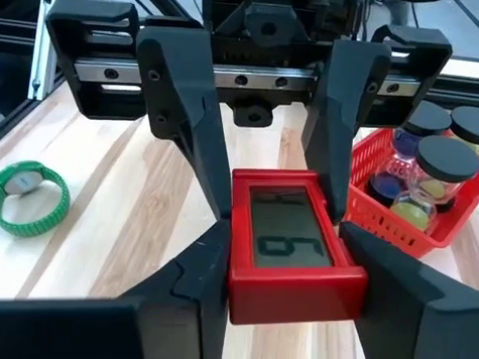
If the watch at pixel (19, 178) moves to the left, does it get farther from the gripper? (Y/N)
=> Y.
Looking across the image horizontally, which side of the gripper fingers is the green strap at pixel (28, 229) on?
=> Left.
